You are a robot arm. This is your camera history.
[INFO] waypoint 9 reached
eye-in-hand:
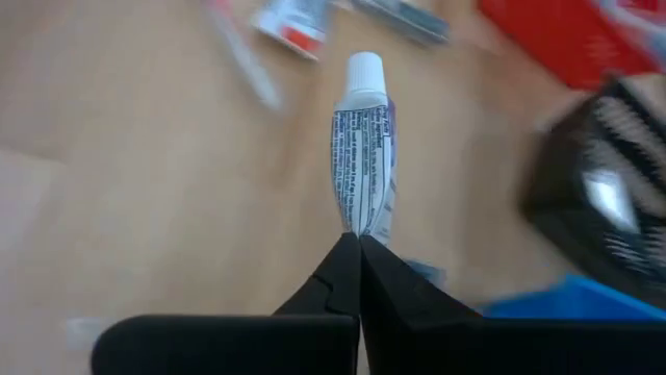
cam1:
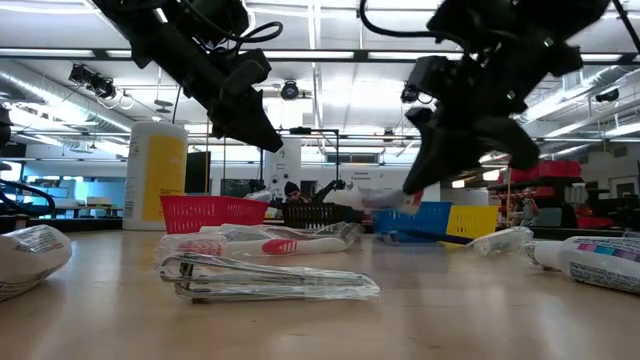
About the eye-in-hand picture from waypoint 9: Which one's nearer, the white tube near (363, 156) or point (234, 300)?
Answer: white tube near (363, 156)
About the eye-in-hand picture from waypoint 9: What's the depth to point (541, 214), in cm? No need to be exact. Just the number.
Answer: 21
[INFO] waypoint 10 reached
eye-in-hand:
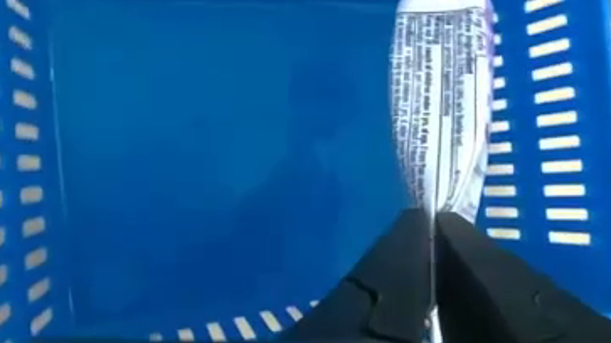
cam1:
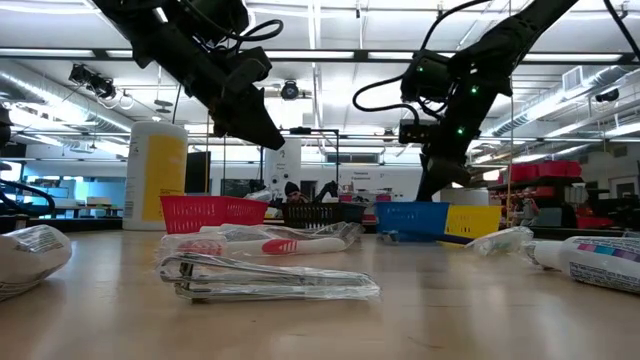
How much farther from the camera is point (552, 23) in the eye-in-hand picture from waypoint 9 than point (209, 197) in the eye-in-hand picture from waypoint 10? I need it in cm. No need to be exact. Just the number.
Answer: 10
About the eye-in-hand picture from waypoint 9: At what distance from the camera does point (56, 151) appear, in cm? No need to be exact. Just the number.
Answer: 13
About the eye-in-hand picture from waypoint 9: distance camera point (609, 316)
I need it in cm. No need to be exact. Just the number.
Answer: 16
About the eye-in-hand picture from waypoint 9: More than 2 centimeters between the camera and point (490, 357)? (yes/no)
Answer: yes
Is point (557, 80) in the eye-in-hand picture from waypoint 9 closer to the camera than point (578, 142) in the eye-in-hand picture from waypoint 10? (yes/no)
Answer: no
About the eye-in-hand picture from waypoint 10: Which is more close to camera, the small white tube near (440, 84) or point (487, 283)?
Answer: point (487, 283)
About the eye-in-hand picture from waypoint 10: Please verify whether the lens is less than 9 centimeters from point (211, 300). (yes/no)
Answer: no
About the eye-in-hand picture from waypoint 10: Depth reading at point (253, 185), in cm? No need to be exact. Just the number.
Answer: 16
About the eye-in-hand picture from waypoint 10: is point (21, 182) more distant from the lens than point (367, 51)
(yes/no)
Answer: no
